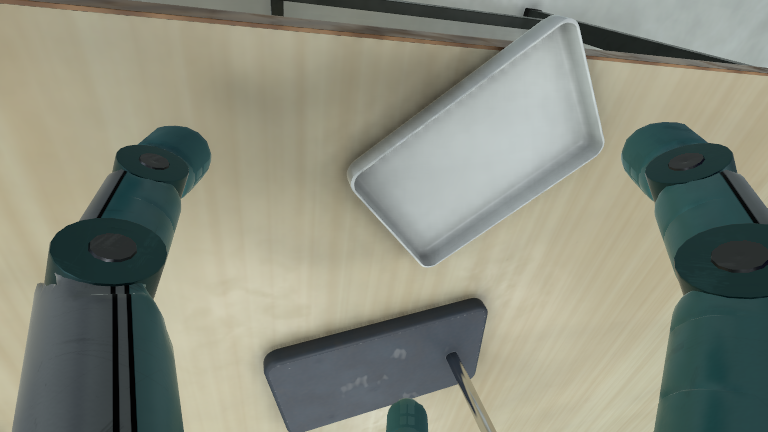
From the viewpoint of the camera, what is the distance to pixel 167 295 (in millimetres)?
262

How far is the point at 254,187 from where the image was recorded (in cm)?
23.3

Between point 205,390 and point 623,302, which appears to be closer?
point 205,390

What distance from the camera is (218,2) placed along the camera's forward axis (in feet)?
2.89

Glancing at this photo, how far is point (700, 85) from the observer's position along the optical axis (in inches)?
11.41

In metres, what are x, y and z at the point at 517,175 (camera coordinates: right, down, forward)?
(0.101, -0.031, 0.287)

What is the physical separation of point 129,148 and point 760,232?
0.14 metres

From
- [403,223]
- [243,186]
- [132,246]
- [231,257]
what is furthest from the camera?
[403,223]

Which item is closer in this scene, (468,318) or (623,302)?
(468,318)

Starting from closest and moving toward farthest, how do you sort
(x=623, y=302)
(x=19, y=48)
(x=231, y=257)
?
(x=19, y=48), (x=231, y=257), (x=623, y=302)

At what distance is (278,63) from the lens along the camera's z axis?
0.20 m

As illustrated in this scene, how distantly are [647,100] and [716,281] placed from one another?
0.28 meters

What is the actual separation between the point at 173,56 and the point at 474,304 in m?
0.30

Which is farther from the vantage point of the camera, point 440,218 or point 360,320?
point 360,320

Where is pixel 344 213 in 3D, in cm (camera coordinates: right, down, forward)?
(-2.8, -0.2, 26.4)

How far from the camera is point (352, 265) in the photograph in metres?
0.29

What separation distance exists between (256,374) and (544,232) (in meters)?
0.29

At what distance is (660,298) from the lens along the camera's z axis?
48.2cm

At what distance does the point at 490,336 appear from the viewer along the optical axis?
0.42 meters

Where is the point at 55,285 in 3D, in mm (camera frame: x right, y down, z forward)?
(-55, 12, 63)

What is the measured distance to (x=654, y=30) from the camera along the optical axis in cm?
126.2

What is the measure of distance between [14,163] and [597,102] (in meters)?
0.35

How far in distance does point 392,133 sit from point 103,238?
0.591 feet
